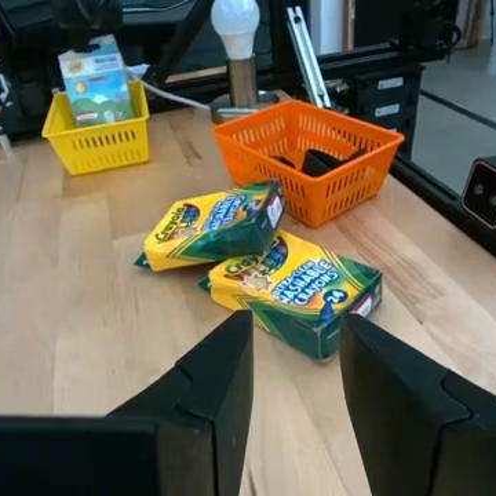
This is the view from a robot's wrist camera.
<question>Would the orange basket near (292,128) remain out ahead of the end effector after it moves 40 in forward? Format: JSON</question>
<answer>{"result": false}</answer>
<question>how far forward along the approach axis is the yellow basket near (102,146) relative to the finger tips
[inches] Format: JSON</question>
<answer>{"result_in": 16.0}</answer>
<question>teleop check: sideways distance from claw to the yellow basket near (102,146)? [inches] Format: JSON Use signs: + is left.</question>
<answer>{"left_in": 7.0}</answer>
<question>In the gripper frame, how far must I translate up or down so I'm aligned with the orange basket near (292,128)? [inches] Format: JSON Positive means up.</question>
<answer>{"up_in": 0.6}</answer>
